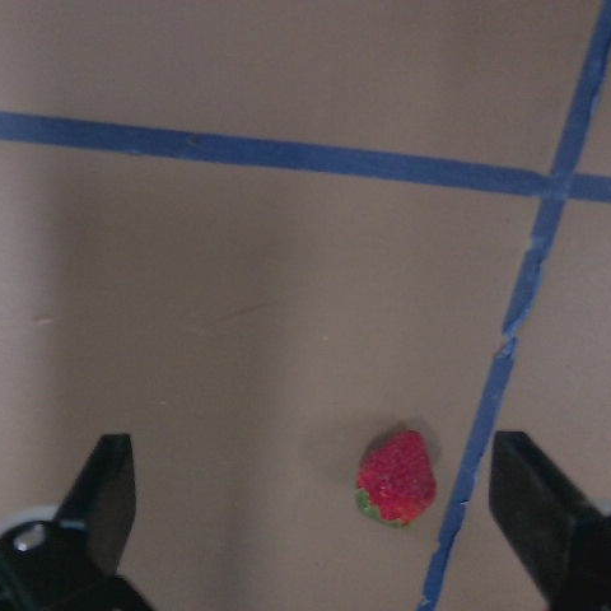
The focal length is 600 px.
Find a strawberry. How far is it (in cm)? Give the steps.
Pixel: (397, 477)
Edge pixels: (357, 477), (434, 477)
Size in pixels = 434 - 357 = 77 px
Actual size ≈ 3.1 cm
Distance from the camera = focal length · actual size / size in pixels = 600 · 3.1 / 77 = 24.2 cm
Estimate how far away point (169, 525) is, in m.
0.268
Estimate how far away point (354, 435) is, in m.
0.258
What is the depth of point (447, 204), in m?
0.224
